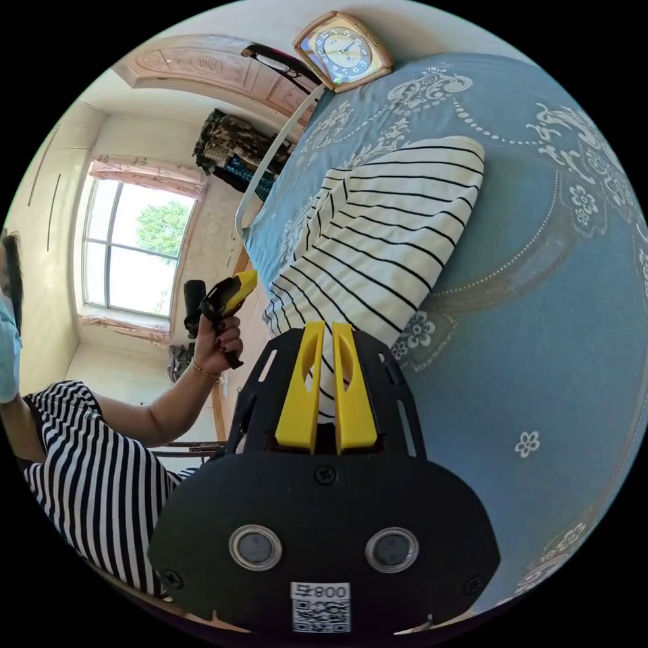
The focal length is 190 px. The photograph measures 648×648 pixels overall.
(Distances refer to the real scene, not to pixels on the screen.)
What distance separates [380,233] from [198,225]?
311.2 cm

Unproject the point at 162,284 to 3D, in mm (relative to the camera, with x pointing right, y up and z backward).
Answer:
(-2903, 770, -2548)

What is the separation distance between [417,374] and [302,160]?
729 mm

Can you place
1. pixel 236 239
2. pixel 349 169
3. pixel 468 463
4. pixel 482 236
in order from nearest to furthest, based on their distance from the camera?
pixel 468 463 → pixel 482 236 → pixel 349 169 → pixel 236 239

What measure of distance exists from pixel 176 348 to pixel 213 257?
1993 millimetres

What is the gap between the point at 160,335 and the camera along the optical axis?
2.744m

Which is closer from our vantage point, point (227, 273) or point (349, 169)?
point (349, 169)

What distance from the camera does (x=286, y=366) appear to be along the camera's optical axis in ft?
0.279

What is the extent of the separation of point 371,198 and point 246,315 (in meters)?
2.454

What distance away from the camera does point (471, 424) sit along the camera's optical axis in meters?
0.122

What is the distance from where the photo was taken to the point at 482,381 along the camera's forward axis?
124 millimetres

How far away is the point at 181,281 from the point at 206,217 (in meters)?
1.158

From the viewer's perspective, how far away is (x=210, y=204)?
2067 mm

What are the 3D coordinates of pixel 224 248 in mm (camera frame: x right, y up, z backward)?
(-1606, 1265, -2587)

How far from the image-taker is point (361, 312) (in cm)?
19.9

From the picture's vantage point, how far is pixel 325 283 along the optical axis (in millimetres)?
255

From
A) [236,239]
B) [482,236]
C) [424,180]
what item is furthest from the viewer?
[236,239]

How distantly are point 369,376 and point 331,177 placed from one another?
39.2 cm

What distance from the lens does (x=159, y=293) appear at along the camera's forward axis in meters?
2.609

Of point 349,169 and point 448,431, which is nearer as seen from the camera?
point 448,431

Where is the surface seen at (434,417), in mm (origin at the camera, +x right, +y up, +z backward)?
(104, -85, -150)

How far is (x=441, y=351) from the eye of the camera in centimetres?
16.0

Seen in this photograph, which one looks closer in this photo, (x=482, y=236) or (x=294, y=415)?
(x=294, y=415)
